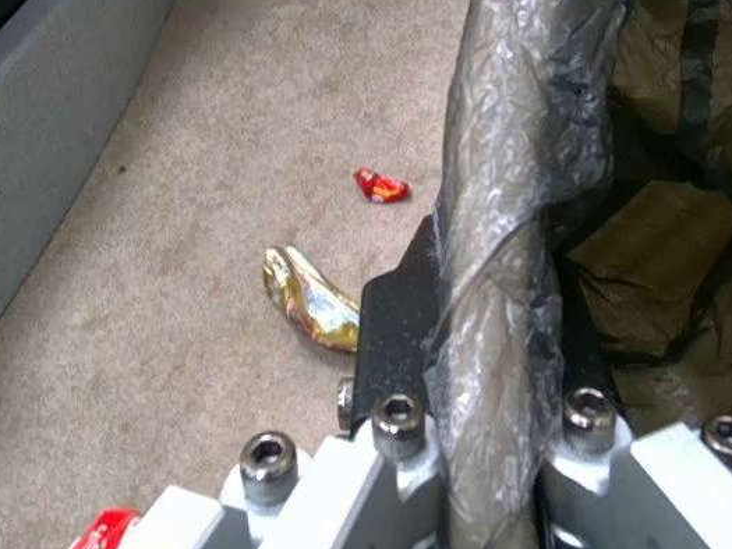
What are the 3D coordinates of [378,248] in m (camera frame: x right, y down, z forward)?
(0.013, -0.020, 0.670)

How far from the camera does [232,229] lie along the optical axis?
695mm

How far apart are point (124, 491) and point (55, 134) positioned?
32.2 cm

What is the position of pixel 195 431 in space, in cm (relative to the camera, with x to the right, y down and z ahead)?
(-13.8, 9.6, 57.5)

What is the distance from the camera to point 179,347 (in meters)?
0.62

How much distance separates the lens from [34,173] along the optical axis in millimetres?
699

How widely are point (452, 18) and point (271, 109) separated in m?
0.26

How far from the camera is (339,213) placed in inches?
27.39

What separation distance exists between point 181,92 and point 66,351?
323 millimetres

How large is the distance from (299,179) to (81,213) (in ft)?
0.79

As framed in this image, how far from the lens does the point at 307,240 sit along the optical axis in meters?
0.69

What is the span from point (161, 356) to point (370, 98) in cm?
33.3

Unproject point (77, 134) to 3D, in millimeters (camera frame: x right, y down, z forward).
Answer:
(-316, -116, 758)

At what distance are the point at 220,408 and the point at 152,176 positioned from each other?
0.891ft

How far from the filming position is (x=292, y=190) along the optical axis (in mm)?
720

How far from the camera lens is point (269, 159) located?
75.6 cm

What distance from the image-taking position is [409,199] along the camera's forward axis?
70.2 centimetres

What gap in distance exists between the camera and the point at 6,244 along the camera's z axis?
67.6cm
